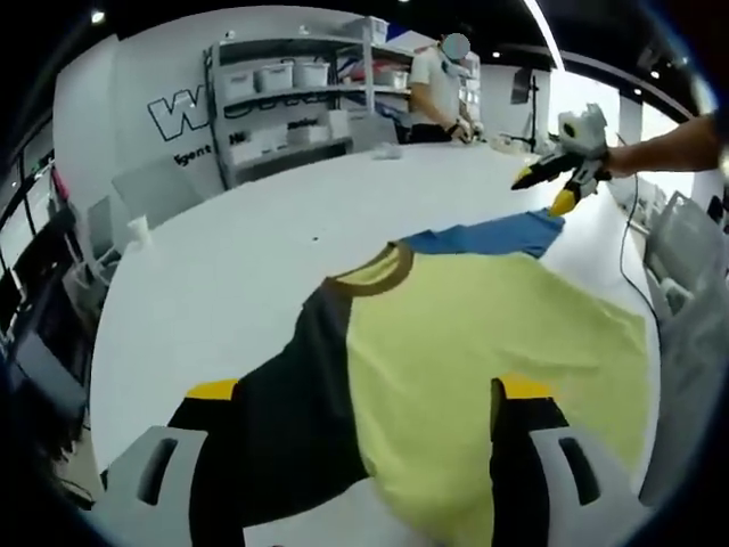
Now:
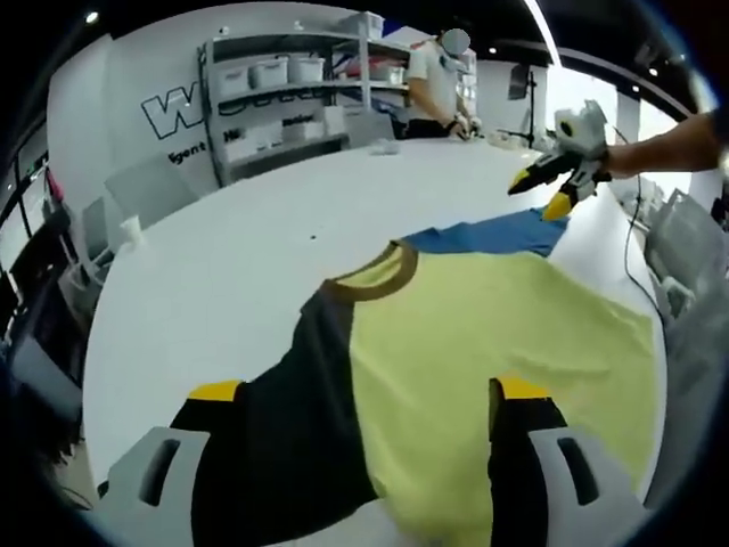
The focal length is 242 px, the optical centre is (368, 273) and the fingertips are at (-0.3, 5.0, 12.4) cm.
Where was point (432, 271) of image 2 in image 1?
[427, 271]
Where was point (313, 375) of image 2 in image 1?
[314, 372]
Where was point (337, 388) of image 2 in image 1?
[335, 376]
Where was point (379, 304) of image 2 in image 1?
[377, 300]
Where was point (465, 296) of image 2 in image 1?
[458, 294]
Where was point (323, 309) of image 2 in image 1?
[323, 305]
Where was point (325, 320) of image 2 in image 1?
[325, 316]
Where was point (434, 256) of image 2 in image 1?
[429, 257]
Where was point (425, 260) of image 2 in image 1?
[421, 260]
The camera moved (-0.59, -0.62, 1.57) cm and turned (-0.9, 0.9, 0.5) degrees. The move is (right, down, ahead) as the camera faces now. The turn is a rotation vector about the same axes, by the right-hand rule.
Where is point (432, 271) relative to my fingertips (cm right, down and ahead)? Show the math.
Same point in image 1: (427, 271)
Lens distortion: small
Corrected for the turn = (427, 271) rotated by (0.9, -0.9, -0.5) degrees = (423, 267)
Disparity in x = 423 - 432 = -9 px, too small to triangulate
Depth ~ 28.8 cm
Right of the camera = (x - centre x) * depth / focal length = (432 - 368) * 28.8 / 242 = 7.6 cm
Down from the camera = (y - centre y) * depth / focal length = (271 - 273) * 28.8 / 242 = -0.2 cm
Offset = (right, down, depth) - fingertips = (7.6, -0.2, 28.8) - (-0.3, 5.0, 12.4) = (7.9, -5.2, 16.4) cm
Between the fingers? no
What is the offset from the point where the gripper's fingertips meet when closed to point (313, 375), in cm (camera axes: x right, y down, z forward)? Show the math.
Same point in image 1: (314, 372)
Lens distortion: too large to triangulate
Depth ~ 17.8 cm
Right of the camera ~ -4.4 cm
Down from the camera ~ 8.2 cm
Offset = (right, down, depth) - fingertips = (-4.4, 8.2, 17.8) - (-0.3, 5.0, 12.4) = (-4.1, 3.2, 5.4) cm
Between the fingers? no
